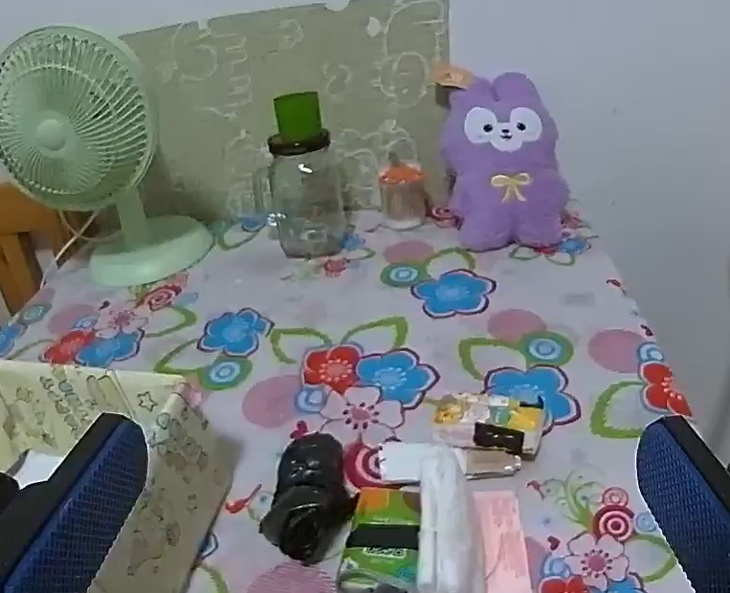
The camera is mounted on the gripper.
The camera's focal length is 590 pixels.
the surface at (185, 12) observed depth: 694 millimetres
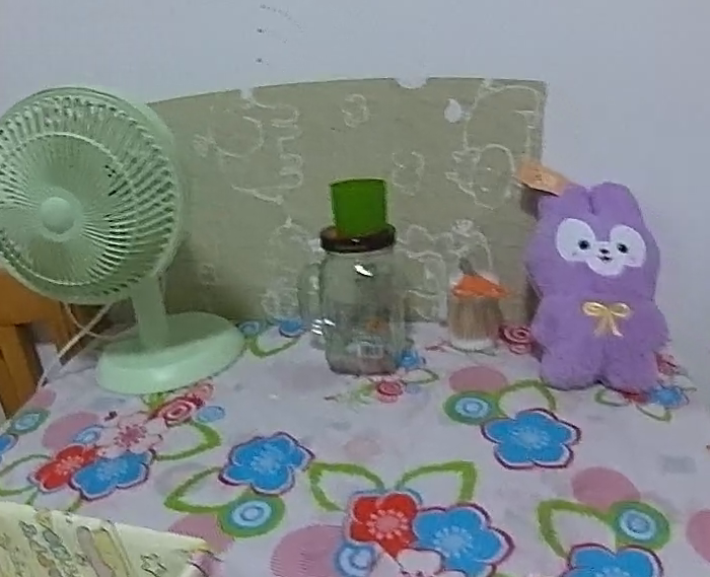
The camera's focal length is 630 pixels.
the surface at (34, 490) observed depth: 476 millimetres
